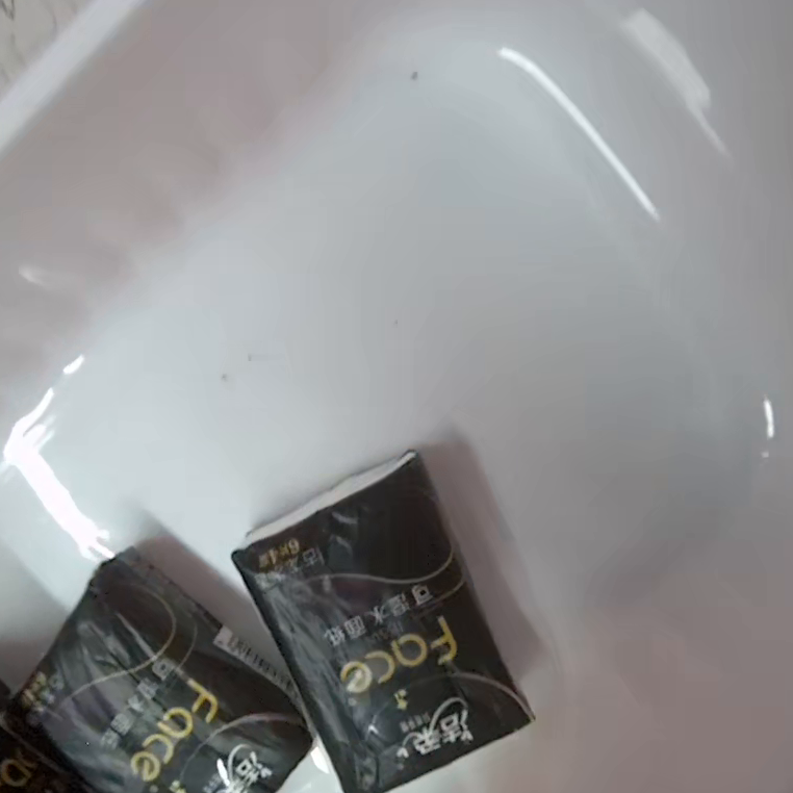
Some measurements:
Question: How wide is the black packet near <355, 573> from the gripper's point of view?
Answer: I'd estimate 4.4 cm.

